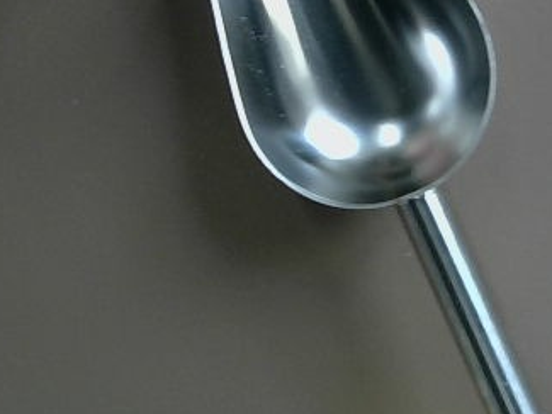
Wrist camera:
How far does pixel x=138, y=94 lie from the point of view of this shot, in centimetres? Tell me briefly. The camera is 34.4 cm from pixel x=138, y=94.
Is the gap between the camera and pixel x=529, y=50 smaller than 14 cm? No
In terms of distance from the camera, does pixel x=94, y=207 exceed pixel x=313, y=80? Yes
